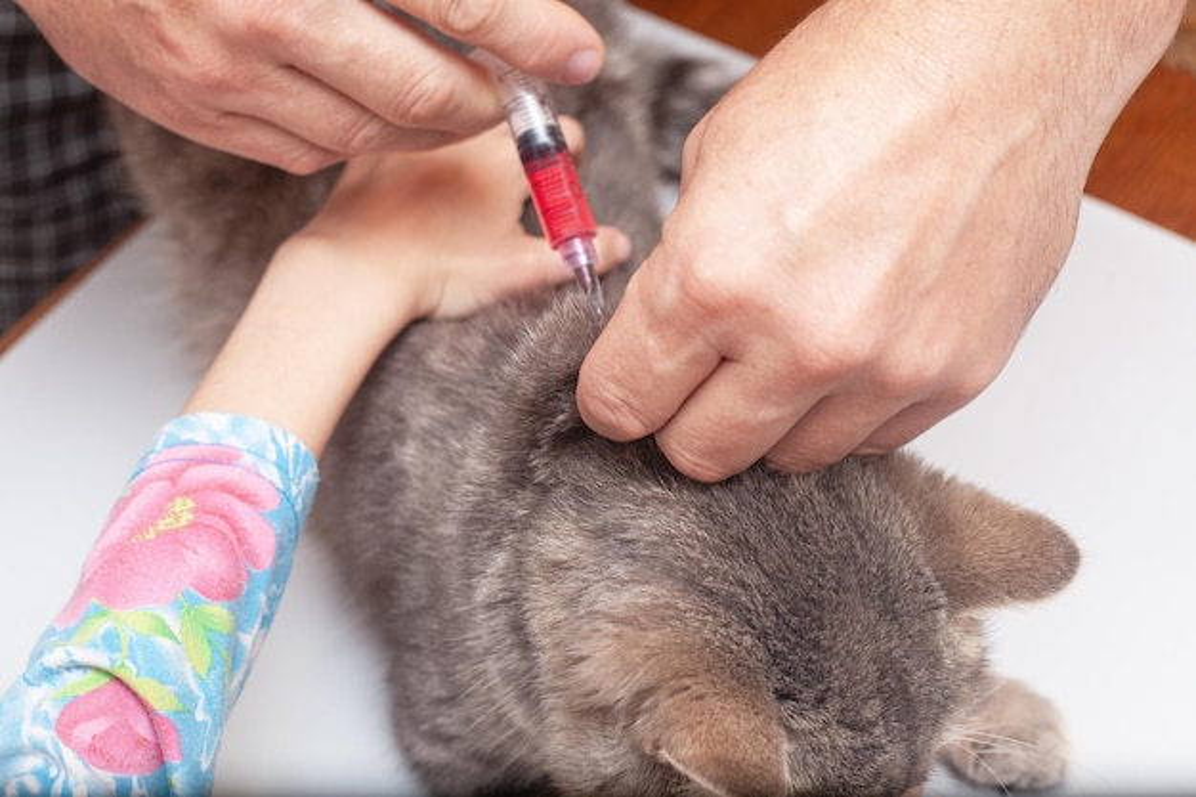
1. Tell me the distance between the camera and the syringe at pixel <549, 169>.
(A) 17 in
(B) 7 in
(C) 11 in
A
